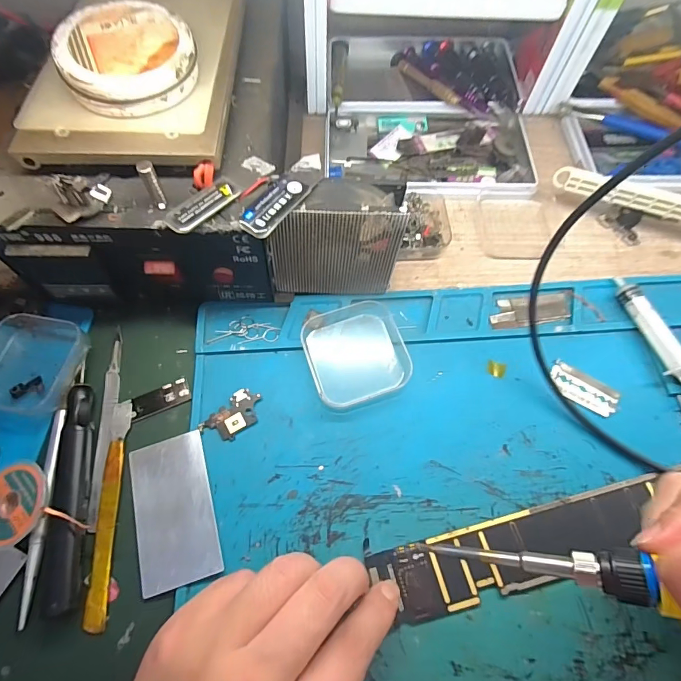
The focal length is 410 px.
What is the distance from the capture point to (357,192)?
230 mm

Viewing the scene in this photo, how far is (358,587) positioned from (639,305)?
0.260 m

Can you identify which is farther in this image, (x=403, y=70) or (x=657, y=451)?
(x=403, y=70)

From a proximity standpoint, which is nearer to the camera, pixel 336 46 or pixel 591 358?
pixel 591 358

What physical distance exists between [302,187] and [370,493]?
18.1cm

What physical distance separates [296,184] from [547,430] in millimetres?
214

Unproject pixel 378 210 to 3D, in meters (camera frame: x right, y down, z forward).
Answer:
(0.020, -0.072, 0.225)

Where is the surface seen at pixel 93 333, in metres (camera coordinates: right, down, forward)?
(-0.171, -0.005, 0.274)

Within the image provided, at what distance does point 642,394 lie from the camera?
0.276 m

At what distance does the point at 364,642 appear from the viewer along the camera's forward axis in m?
0.182

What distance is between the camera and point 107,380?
26.5cm

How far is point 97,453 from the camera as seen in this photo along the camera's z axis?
245mm

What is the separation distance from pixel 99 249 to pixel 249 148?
10.6 centimetres

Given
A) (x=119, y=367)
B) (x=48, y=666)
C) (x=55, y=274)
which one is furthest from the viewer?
(x=119, y=367)

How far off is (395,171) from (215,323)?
206 mm

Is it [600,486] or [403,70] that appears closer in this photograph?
[600,486]

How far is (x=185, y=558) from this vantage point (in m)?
0.225

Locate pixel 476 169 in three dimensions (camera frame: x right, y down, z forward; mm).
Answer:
(117, -148, 357)

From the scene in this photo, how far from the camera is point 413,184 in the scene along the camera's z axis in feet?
1.123

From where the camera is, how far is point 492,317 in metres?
0.297

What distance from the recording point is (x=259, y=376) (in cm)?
27.0

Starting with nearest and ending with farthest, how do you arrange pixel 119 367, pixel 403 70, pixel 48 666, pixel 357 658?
pixel 357 658
pixel 48 666
pixel 119 367
pixel 403 70

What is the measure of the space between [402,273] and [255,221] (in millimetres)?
143
